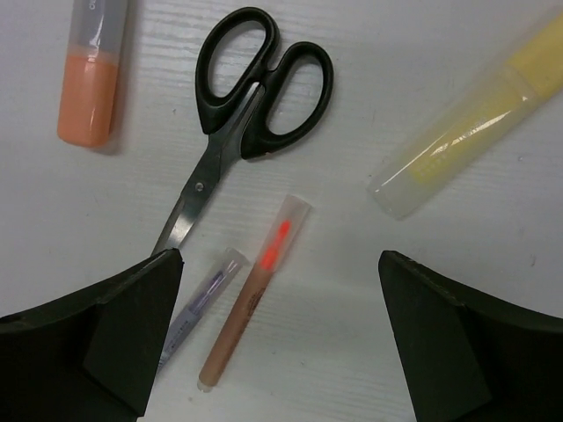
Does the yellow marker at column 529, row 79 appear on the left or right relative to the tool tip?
Relative to the end effector, the yellow marker at column 529, row 79 falls on the right.
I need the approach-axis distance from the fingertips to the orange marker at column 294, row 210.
Moving straight along its axis, the tool tip reaches the level of the orange marker at column 294, row 210 after 1.3 in.
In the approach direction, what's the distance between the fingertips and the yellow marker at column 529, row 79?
Along where the gripper points, the separation between its tips and the yellow marker at column 529, row 79 is 2.0 in.
